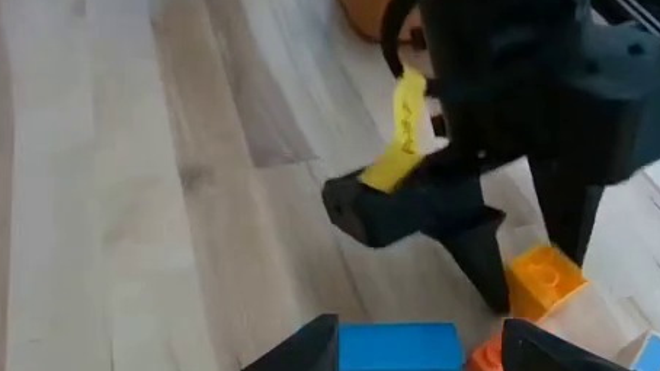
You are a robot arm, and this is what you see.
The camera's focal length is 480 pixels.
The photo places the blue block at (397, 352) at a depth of 22 centimeters.
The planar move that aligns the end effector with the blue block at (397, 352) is 0 centimeters to the left and 6 centimeters down.
